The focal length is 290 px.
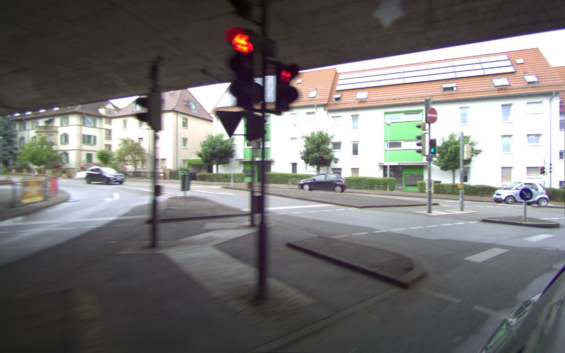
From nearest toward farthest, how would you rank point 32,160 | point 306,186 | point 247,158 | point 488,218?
point 488,218, point 306,186, point 247,158, point 32,160

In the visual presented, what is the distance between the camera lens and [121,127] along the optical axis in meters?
44.2

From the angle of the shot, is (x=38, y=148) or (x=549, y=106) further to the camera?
(x=38, y=148)

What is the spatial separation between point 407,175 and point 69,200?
88.8ft

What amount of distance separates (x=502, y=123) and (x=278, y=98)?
30.4m

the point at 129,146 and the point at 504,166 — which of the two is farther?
the point at 129,146

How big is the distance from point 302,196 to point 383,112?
18881 millimetres

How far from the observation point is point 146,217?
888cm

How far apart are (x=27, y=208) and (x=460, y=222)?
1437 cm

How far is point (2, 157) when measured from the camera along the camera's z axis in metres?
50.7

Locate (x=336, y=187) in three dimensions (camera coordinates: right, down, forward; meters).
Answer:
(4.45, 1.06, 22.48)

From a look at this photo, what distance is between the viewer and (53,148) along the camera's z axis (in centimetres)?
4850

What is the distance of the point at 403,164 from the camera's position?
96.1 feet

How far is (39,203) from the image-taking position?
38.2 ft

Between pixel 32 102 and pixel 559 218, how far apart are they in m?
20.9

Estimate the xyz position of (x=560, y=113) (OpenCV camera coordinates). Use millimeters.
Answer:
(23644, -4839, 24551)

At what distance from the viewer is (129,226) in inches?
295

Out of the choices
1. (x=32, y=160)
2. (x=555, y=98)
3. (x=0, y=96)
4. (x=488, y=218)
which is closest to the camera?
(x=488, y=218)

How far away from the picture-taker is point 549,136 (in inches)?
978

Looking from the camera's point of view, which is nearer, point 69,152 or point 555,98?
point 555,98

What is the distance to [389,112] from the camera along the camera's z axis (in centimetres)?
2978

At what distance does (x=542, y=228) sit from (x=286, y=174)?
22.2 metres

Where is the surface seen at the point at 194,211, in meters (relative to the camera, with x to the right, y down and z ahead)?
(-2.71, 1.18, 9.42)
